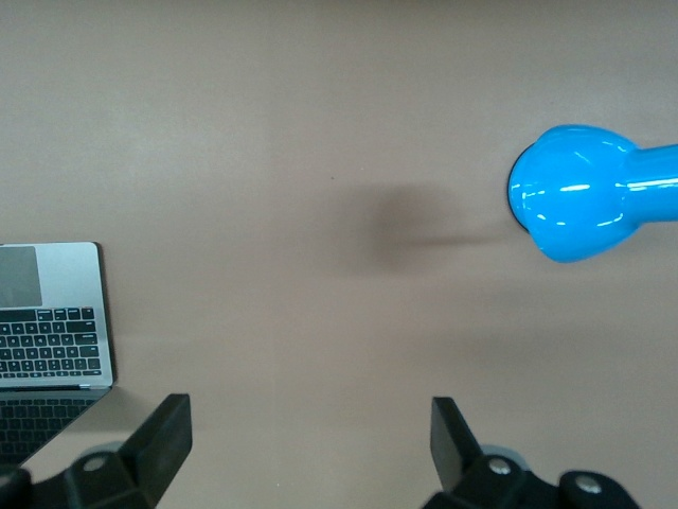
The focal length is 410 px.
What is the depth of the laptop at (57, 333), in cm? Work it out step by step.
Actual span ≈ 24.8 cm
Opposite edges: (57, 243), (57, 434)
Apparent span = 434 - 243 = 191 px
Depth = focal length · actual span / apparent span = 410 · 24.8 / 191 = 53.2 cm
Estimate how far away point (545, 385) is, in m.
0.60
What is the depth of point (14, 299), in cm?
56.8
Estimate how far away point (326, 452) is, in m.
0.61
